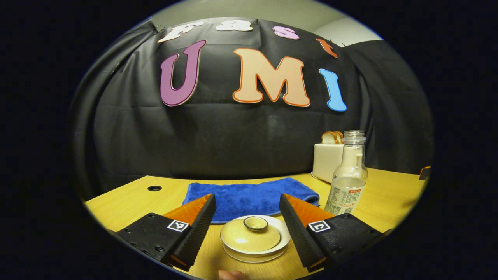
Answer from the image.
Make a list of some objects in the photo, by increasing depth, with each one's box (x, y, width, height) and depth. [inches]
1. blue towel: [182, 178, 137, 46], 9.6 in
2. purple letter U: [160, 40, 47, 66], 15.8 in
3. orange letter M: [233, 48, 77, 59], 16.7 in
4. blue letter I: [319, 69, 28, 43], 19.9 in

